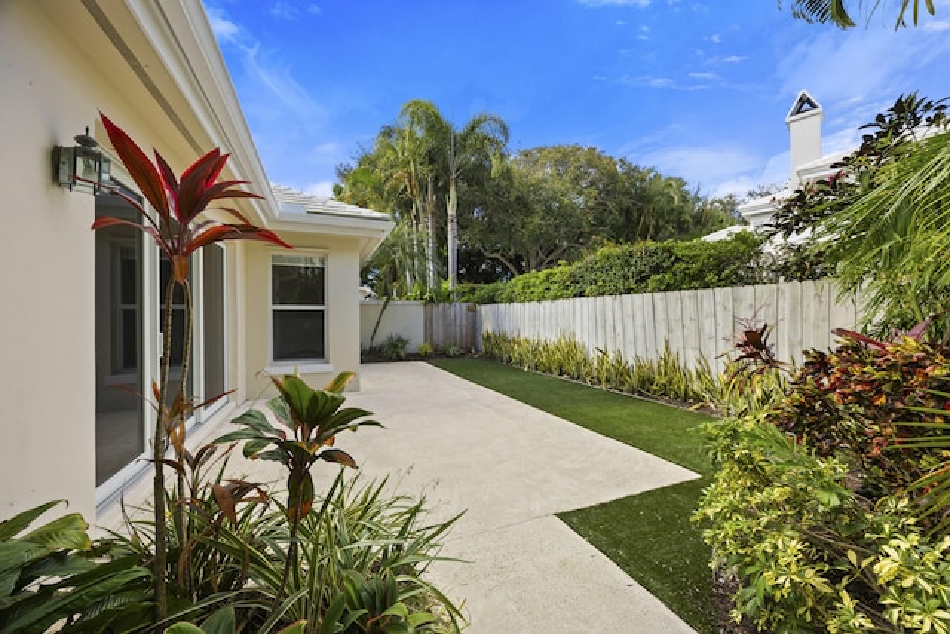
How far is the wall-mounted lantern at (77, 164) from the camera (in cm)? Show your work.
Edges: (87, 126), (87, 188)
True size ≈ 30.2 cm
Size in the image = 188 - 126 = 62 px
Focal length ≈ 430 px
Distance = focal length · true size / size in the image = 430 · 30.2 / 62 = 209.5 cm
